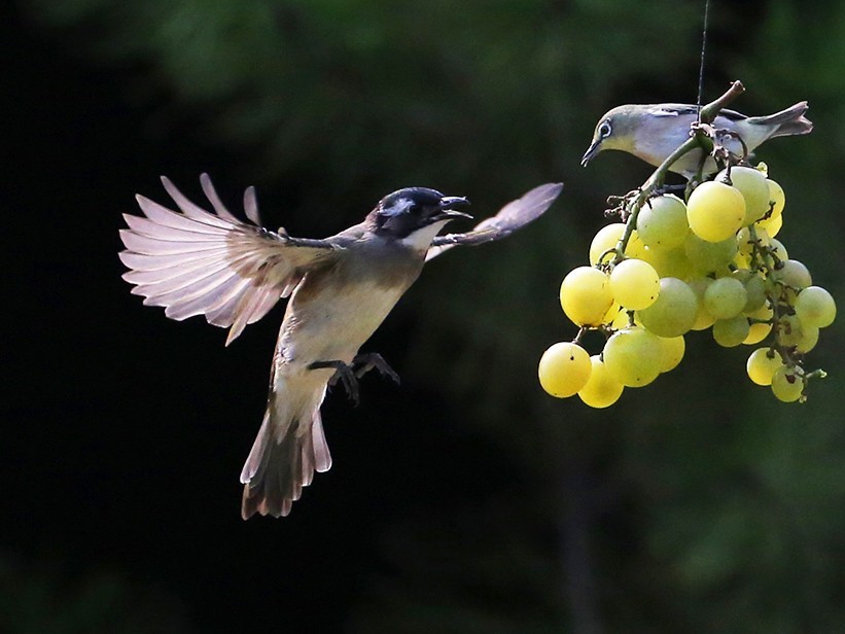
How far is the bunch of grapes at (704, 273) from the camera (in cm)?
661.5
